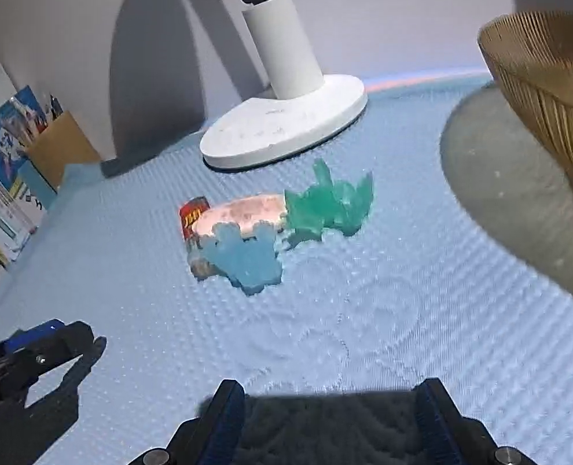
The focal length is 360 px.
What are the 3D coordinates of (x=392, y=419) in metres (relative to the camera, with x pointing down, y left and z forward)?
(0.064, -0.036, 0.107)

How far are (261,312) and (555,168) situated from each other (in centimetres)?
18.4

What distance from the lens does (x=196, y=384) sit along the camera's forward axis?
150 millimetres

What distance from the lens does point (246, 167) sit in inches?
11.13

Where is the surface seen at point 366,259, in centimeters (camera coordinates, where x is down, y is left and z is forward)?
(1.3, -3.8, 16.6)

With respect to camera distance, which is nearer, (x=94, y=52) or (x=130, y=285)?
(x=130, y=285)

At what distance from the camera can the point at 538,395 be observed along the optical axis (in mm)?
90

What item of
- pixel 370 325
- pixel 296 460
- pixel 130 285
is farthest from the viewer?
pixel 130 285

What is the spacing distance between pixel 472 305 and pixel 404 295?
0.098 ft

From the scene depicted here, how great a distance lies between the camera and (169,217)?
0.275 m

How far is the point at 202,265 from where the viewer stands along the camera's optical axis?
7.71 inches

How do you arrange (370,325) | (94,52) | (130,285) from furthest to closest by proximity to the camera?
1. (94,52)
2. (130,285)
3. (370,325)

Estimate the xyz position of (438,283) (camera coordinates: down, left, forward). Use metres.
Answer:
(0.020, -0.064, 0.141)

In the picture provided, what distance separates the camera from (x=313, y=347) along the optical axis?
0.465ft

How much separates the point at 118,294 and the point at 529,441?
0.816ft

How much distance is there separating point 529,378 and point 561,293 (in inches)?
1.66

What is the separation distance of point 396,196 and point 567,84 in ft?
0.576

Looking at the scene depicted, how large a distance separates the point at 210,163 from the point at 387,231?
0.180 meters

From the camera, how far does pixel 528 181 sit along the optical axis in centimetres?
16.3

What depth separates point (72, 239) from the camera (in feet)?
1.137

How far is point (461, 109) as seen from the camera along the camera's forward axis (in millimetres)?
235

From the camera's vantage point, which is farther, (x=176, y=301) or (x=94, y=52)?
(x=94, y=52)
